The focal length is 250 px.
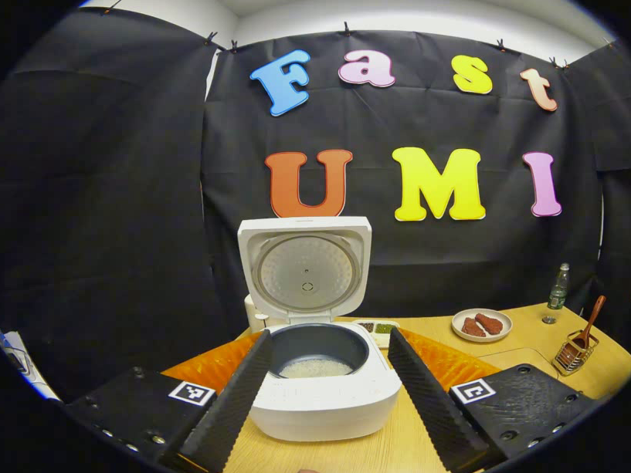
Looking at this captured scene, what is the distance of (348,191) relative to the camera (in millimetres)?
840

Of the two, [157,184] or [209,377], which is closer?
[209,377]

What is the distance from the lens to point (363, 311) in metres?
0.871

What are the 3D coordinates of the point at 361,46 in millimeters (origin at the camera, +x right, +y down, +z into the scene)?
(167, -904, 723)

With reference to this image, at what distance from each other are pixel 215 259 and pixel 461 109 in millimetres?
1176

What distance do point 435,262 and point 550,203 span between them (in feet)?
1.888

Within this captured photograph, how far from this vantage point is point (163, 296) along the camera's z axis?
721mm

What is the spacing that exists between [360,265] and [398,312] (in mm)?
526

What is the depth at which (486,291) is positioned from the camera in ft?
2.479

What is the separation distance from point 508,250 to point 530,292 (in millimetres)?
283

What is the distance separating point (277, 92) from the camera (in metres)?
0.814

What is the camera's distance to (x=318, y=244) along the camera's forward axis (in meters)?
0.430

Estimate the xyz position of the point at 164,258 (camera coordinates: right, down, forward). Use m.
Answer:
(-0.527, 0.089, 0.736)

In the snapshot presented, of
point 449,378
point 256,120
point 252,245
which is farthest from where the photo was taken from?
point 256,120

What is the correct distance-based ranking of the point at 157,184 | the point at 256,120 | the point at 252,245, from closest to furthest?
the point at 252,245 < the point at 157,184 < the point at 256,120

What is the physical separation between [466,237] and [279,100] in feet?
3.031

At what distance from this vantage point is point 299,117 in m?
0.823

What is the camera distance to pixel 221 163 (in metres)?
0.863

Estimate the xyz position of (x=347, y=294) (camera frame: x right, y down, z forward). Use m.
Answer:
(0.062, 0.129, 0.466)

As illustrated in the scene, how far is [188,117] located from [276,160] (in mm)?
430

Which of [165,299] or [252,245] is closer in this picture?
[252,245]

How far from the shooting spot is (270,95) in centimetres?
81.9
